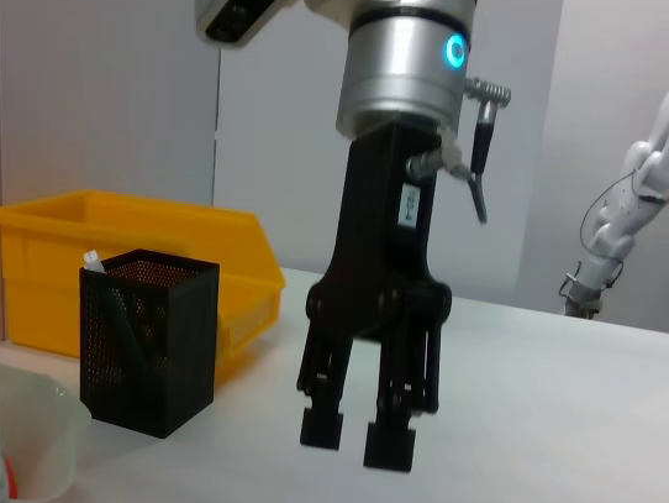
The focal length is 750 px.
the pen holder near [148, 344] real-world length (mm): 135
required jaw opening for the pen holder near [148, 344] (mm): 96
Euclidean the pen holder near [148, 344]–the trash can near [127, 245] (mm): 111
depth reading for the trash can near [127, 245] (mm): 581
